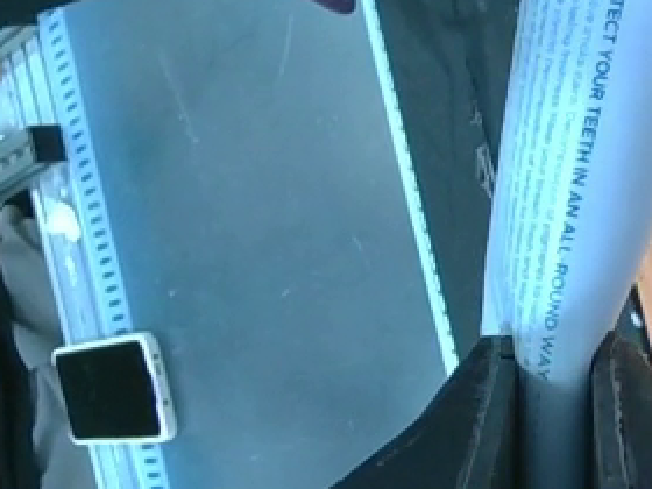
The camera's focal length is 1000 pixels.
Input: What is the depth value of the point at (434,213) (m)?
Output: ~0.512 m
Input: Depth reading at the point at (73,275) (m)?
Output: ~0.870 m
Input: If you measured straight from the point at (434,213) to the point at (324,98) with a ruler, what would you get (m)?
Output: ~0.105 m
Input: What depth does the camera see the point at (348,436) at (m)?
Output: ~0.604 m
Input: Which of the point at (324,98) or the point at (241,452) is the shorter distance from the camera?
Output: The point at (324,98)
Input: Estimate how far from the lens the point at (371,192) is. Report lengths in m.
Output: ~0.552 m
